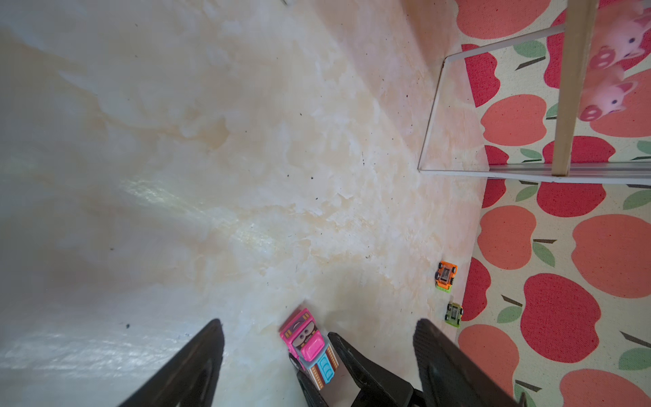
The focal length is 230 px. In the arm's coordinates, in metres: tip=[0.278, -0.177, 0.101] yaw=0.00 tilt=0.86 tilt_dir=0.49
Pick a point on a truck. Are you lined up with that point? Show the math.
Truck: at (306, 343)
Where the gripper would land, going straight down: (229, 267)
Offset right in the picture ≈ 0.052 m
Offset up in the picture ≈ -0.070 m
Picture right, in the arm's axes = (cos(yaw), sin(yaw)) = (cos(0.00), sin(0.00)) = (1.000, 0.000)
Picture up, in the arm's axes = (-sin(yaw), cos(yaw)) = (0.000, 1.000)
Move = offset right × picture right + offset up × picture up = 0.052 × (1.000, 0.000) + (-0.070) × (0.000, 1.000) = (0.052, -0.070) m
Target = tip + move = (0.278, -0.177) + (0.052, -0.070) = (0.330, -0.247) m
Distance to move = √(0.052² + (-0.070)²) = 0.087 m
Lined up (within 0.02 m)? 0.087 ≥ 0.02, so no
